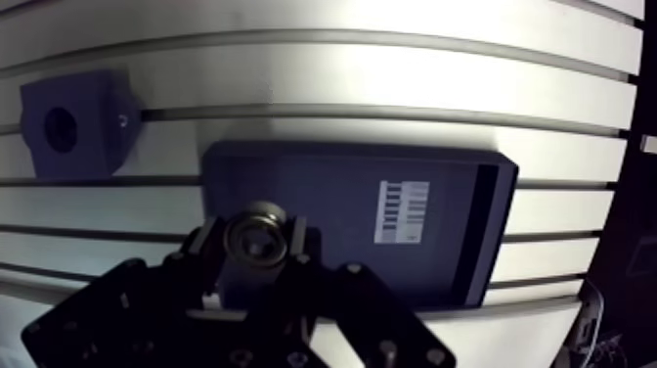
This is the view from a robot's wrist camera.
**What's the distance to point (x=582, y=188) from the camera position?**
27.5 centimetres

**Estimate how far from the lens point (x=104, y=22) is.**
21.1 centimetres

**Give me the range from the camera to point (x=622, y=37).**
21.6 centimetres

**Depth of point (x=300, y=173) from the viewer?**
25.6 centimetres

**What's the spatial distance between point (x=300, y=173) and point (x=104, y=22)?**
18.2 centimetres

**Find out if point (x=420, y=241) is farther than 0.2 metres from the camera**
yes

